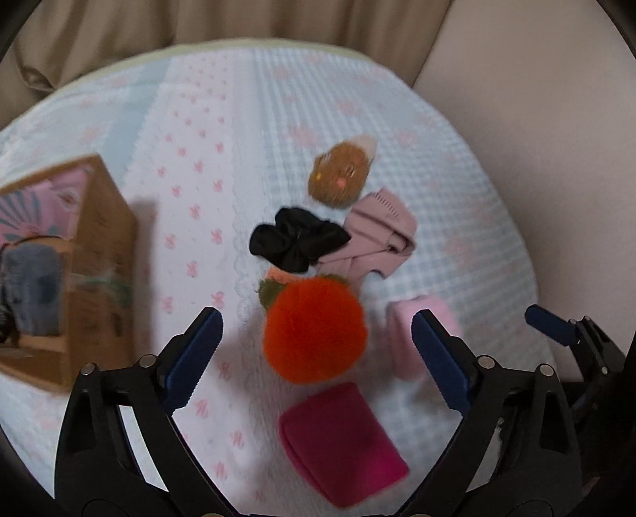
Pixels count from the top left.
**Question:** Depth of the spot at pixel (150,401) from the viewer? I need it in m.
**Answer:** 0.049

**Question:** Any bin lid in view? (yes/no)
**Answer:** No

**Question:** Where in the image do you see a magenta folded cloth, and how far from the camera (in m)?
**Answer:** (342,442), 0.121 m

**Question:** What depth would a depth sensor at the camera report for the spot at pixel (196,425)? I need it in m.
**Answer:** 0.135

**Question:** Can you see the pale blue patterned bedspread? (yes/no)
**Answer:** Yes

